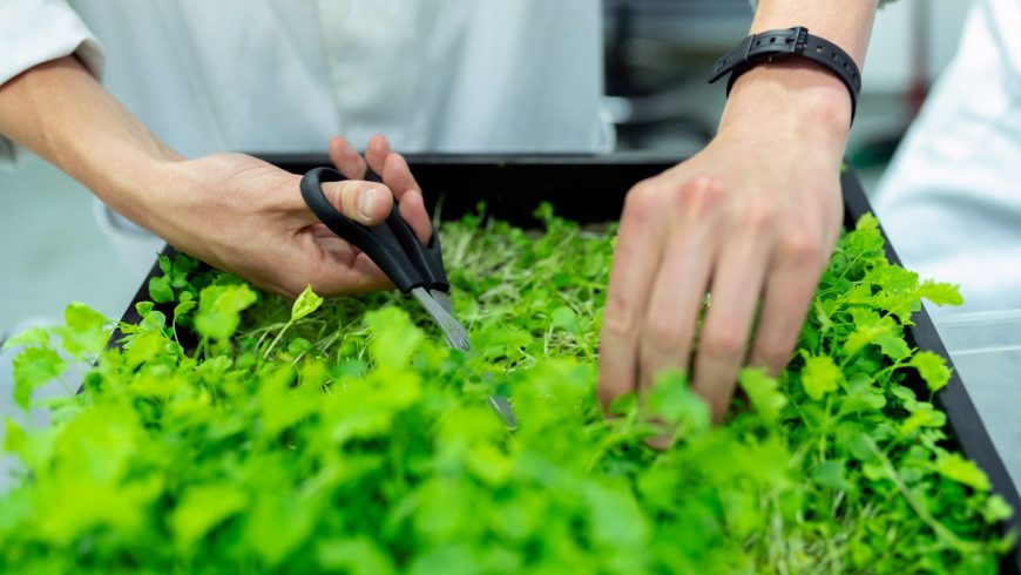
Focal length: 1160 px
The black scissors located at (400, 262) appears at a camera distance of 23.3 inches.
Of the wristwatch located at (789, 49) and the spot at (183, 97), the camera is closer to the wristwatch located at (789, 49).
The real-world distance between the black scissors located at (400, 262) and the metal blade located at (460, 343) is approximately 2.1 inches.
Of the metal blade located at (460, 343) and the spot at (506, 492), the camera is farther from the metal blade located at (460, 343).
